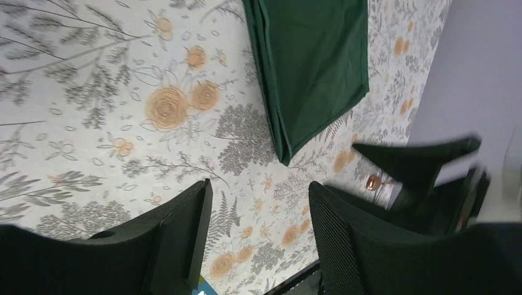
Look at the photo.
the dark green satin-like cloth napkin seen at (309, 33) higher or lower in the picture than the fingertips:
higher
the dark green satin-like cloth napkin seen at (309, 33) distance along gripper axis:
24.8cm
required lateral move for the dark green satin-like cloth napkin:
right
